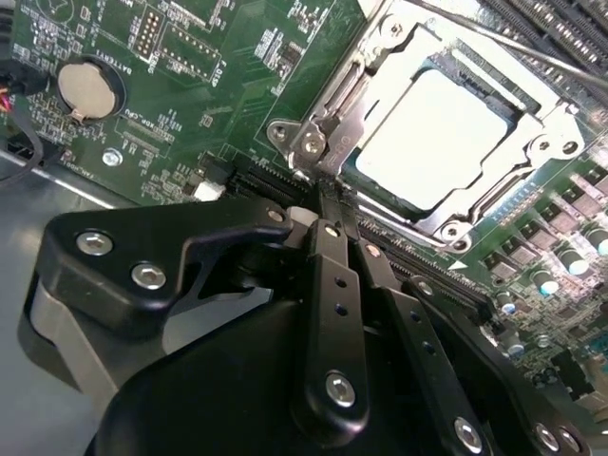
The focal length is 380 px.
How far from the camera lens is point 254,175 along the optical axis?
149 millimetres

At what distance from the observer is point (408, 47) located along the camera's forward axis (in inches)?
4.68

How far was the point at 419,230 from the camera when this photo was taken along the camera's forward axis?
0.524 ft

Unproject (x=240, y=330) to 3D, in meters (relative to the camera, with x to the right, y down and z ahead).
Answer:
(-0.012, 0.020, 0.074)

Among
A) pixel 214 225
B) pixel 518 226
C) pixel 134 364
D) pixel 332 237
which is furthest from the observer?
pixel 518 226

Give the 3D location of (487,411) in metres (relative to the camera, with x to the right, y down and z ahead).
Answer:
(0.044, 0.044, 0.088)

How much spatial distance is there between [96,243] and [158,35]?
8.8cm

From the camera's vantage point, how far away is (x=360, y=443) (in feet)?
0.204

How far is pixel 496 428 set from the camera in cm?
8.4

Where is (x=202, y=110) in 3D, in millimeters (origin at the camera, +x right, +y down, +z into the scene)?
(-37, -43, 140)

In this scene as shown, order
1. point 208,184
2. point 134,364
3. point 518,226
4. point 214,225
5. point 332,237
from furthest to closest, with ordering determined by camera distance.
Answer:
point 518,226
point 208,184
point 332,237
point 214,225
point 134,364

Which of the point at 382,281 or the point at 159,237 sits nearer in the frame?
the point at 159,237

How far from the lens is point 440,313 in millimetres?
107

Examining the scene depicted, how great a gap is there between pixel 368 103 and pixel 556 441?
10.5 centimetres

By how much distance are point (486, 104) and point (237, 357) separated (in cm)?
11.5

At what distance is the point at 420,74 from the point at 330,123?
0.111 feet

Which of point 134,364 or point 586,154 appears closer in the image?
point 134,364

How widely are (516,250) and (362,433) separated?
0.128m

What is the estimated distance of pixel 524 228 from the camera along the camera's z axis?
16.0 cm

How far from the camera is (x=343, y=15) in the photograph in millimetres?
120

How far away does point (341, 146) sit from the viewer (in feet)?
0.452

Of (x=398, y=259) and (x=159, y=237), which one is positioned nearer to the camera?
(x=159, y=237)

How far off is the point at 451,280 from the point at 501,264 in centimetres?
2.2
